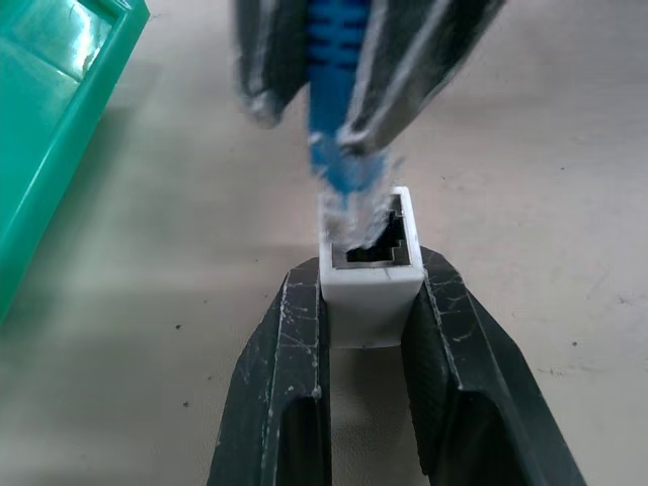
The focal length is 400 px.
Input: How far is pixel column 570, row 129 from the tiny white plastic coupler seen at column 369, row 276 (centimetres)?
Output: About 9.0 centimetres.
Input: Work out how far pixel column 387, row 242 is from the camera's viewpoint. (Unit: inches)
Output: About 3.1 inches.
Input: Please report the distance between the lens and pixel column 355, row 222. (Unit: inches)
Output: About 2.4 inches.
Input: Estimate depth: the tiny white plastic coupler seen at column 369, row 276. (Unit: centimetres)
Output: About 6.9 centimetres.
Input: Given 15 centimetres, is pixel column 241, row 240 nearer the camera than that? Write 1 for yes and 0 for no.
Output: 1
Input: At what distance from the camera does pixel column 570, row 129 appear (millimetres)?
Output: About 117 millimetres.
